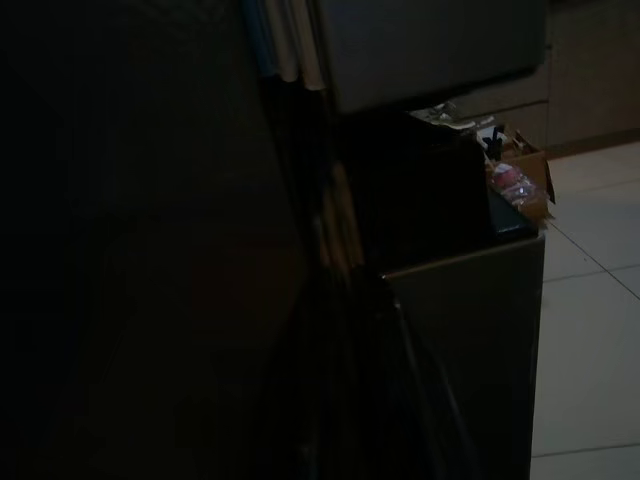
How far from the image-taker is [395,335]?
73 millimetres

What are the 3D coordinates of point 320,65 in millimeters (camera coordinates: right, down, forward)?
(0, -32, 77)

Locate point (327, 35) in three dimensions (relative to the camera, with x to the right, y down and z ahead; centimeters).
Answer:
(0.1, -3.7, 7.5)

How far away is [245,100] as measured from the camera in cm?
8.6

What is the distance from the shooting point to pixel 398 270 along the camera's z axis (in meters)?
0.113

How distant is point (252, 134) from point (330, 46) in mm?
29

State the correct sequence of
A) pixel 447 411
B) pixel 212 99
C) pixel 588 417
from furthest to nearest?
pixel 588 417
pixel 212 99
pixel 447 411

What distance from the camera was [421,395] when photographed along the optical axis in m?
0.066

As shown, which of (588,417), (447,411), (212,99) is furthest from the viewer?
(588,417)

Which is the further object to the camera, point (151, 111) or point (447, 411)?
point (151, 111)

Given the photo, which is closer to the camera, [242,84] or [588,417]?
[242,84]

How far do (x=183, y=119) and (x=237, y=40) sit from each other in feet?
0.070

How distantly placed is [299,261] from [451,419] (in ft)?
0.166

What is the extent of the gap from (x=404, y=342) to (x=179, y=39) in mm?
74

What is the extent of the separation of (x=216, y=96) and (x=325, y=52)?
1.03 inches

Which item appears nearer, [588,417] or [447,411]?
[447,411]

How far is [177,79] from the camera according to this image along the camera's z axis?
0.086 m

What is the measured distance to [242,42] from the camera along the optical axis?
83 millimetres

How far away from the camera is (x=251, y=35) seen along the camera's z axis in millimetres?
77

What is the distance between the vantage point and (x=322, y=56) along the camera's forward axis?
76mm

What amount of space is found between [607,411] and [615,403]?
2.7 cm

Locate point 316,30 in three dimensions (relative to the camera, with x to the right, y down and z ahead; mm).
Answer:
(-1, -38, 74)

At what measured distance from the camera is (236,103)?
87 millimetres
